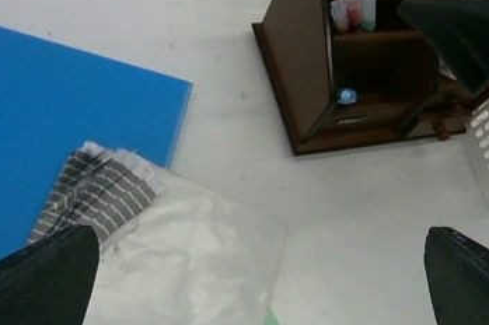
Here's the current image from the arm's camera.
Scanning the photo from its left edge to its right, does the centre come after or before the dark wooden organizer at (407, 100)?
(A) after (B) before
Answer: (B) before
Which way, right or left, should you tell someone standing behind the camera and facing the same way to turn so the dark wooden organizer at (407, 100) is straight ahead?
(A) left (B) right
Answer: (B) right
